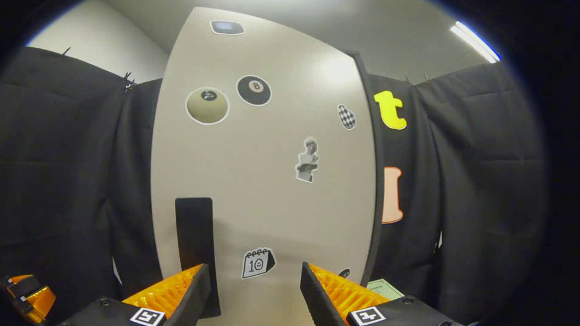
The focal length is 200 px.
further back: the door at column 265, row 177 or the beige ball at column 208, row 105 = The door.
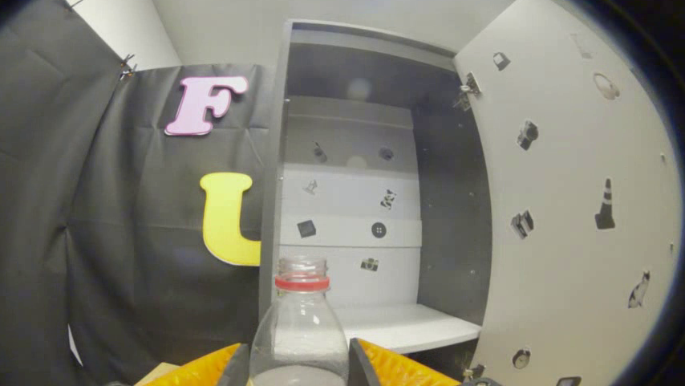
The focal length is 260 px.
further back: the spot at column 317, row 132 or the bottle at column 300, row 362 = The spot at column 317, row 132.
